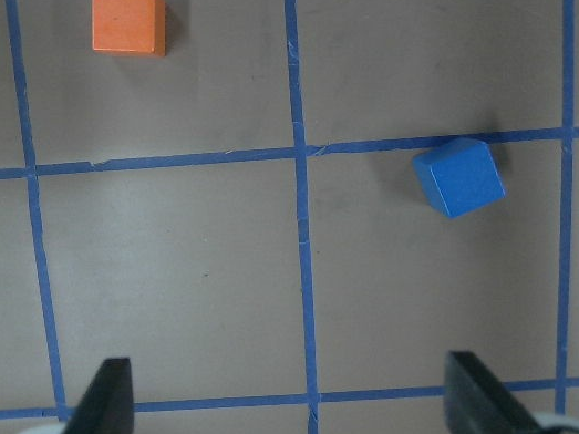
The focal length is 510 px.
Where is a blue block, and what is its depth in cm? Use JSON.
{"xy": [457, 177], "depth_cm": 41.1}
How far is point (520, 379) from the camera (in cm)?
48.9
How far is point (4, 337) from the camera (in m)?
0.49
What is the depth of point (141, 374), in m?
0.49
